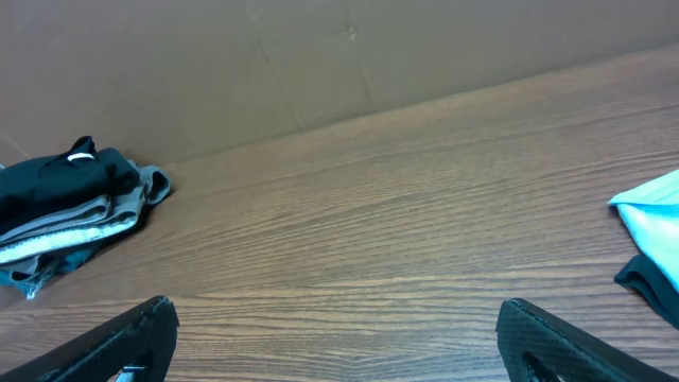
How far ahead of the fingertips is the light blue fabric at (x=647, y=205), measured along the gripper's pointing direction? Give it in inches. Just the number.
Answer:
7
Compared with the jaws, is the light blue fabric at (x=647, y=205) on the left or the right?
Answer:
right
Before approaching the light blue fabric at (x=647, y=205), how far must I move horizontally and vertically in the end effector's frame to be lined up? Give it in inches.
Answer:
10 right / 2 down
